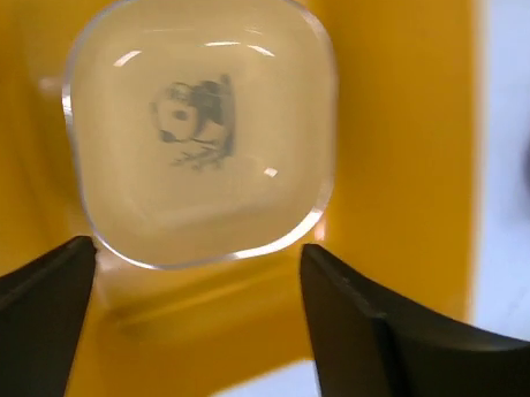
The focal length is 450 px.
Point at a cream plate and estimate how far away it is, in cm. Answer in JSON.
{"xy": [198, 101], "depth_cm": 25.2}
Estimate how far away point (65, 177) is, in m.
0.261
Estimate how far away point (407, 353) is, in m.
0.067
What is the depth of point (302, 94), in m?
0.258
